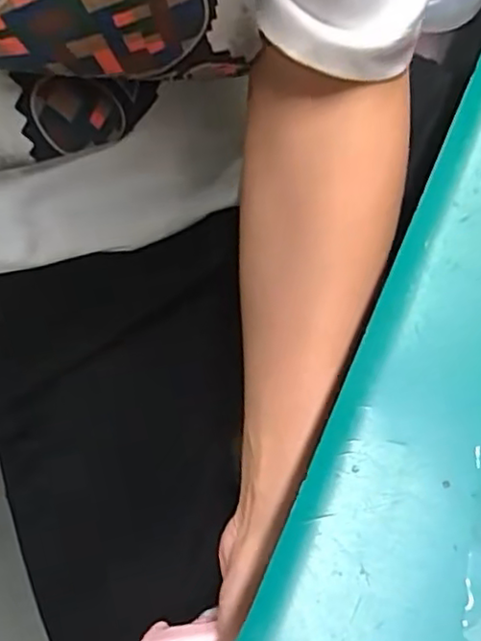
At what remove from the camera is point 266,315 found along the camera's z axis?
1.120 feet

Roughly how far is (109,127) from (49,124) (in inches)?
1.29

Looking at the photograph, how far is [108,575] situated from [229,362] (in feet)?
0.593

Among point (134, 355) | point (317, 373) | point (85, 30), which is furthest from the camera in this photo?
point (134, 355)

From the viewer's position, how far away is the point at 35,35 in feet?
0.902

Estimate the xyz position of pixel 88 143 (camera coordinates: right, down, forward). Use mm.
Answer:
(-82, -90, 393)

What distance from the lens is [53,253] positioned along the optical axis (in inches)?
16.77

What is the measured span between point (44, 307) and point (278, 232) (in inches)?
8.02

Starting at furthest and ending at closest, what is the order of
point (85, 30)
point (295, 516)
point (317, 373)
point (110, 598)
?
point (110, 598), point (317, 373), point (85, 30), point (295, 516)

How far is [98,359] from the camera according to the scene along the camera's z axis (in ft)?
1.533

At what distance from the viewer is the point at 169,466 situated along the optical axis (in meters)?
0.465

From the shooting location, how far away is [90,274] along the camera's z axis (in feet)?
1.546

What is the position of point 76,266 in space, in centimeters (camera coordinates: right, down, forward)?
(-11.1, -3.0, 46.8)

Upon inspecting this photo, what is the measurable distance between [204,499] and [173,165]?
0.230 m

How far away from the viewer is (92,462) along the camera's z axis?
45.2cm

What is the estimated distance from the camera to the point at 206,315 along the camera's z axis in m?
0.482

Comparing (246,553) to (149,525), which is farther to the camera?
(149,525)

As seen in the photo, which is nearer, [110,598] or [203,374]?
[110,598]

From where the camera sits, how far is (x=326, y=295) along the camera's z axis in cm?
32.5

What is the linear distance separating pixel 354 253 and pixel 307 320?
0.130 ft

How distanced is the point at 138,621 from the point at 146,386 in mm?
172

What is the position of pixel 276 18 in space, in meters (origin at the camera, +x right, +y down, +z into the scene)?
(0.017, -0.119, 0.301)
